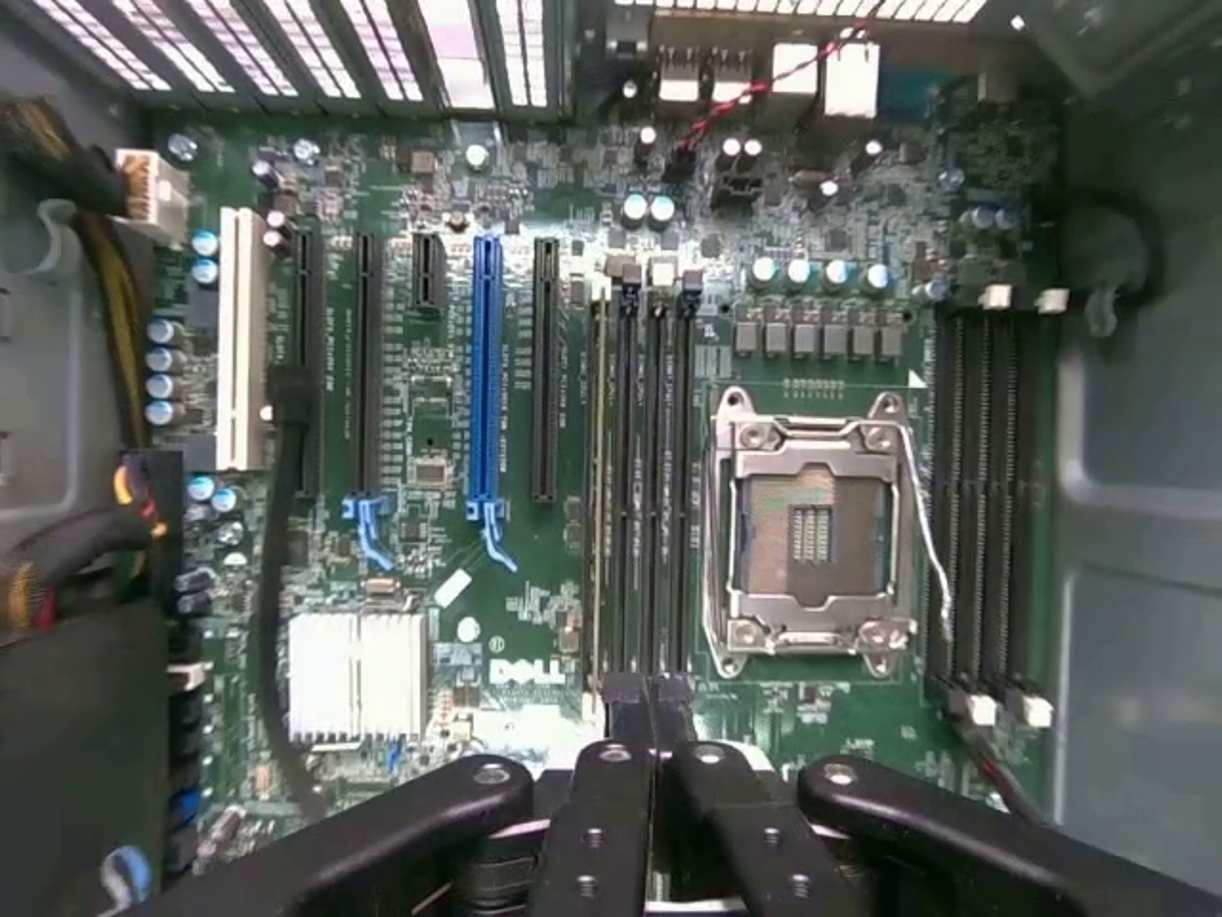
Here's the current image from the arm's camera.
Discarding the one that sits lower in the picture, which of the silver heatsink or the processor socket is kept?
the processor socket

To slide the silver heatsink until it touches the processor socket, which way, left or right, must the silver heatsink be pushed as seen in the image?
right

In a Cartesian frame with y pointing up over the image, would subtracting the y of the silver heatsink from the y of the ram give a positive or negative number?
positive

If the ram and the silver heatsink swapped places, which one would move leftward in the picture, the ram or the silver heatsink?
the ram

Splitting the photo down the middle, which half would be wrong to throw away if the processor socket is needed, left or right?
right

